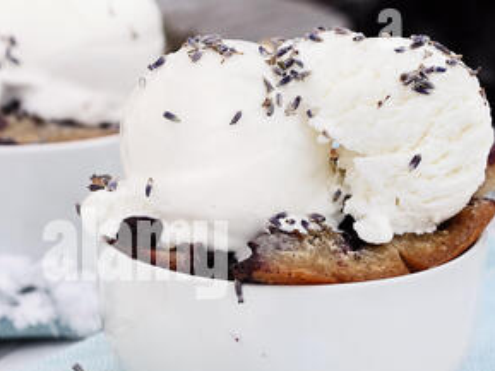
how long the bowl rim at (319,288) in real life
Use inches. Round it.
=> approx. 4 inches
